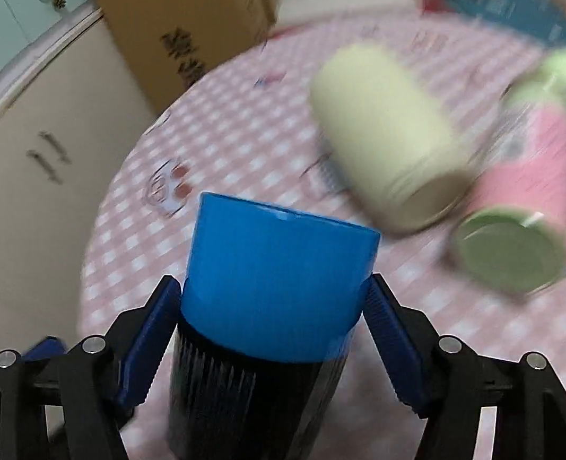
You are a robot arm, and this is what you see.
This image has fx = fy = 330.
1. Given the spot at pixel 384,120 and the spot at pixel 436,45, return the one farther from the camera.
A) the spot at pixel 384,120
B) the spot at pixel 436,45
B
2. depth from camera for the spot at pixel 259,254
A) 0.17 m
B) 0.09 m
B
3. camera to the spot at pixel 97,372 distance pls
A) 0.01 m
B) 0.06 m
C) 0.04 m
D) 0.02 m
B
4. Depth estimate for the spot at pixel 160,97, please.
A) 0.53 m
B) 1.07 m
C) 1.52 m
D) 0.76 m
B
